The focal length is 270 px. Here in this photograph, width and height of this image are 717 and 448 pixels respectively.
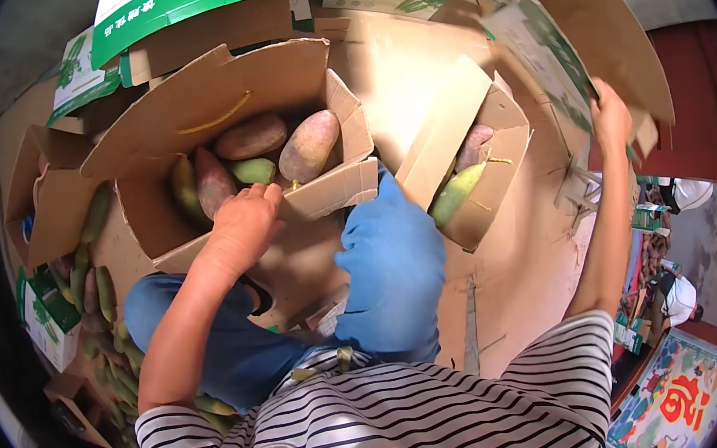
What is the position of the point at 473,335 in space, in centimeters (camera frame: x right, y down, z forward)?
(44.6, 43.4, 92.2)

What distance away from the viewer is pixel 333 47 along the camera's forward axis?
66.6 cm

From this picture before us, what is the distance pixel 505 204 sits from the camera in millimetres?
840

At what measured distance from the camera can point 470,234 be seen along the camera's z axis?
1.855 feet

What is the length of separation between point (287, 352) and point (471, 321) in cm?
73.3

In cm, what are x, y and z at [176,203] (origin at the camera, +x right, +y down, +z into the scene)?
(-35.4, -3.8, 44.0)

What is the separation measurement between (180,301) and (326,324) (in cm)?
40.8

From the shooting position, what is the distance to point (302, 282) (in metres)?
0.723

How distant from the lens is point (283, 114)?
0.451 meters

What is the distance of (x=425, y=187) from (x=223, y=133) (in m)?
0.378

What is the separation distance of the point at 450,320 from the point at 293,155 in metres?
0.766

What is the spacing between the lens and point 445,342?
892 mm

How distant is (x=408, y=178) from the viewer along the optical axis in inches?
18.47

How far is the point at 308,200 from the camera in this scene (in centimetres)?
36.8

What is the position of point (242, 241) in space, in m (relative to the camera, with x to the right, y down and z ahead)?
(-0.124, 0.020, 0.269)

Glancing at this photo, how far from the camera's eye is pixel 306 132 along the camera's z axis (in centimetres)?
43.3

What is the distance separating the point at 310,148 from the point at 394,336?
32.0 centimetres

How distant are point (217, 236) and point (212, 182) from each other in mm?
199
